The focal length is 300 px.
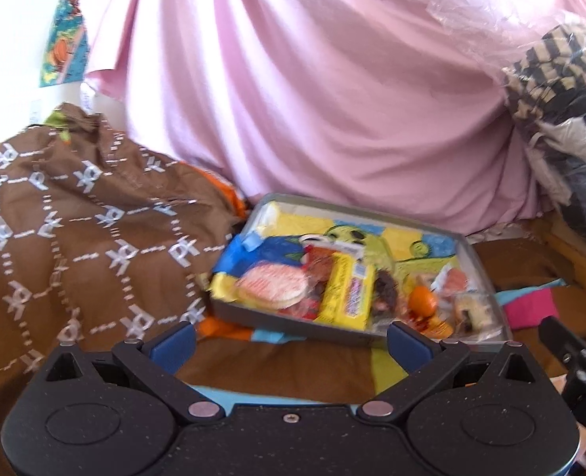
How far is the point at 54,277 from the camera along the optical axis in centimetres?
22.0

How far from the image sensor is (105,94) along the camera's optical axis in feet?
1.590

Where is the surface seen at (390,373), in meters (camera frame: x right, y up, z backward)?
(0.100, -0.138, -0.271)

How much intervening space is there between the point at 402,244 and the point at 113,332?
0.423m

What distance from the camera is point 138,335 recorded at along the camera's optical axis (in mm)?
235

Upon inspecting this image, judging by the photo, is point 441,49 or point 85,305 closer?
point 85,305

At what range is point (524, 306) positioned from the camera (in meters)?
0.312

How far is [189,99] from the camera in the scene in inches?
17.44

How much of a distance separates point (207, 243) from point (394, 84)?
428 mm

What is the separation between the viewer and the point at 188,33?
39.5 cm

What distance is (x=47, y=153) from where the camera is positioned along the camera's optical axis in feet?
0.784

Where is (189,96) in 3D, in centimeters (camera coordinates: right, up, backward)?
(-17.4, 24.1, -44.1)

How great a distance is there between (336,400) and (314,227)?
11.22 inches

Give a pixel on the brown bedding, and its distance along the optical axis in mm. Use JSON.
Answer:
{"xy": [272, 368], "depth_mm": 274}

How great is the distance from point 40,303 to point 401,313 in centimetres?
38.2

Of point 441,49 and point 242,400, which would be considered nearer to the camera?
point 242,400

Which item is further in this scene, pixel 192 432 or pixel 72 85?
pixel 72 85

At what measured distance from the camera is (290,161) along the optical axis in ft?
1.587
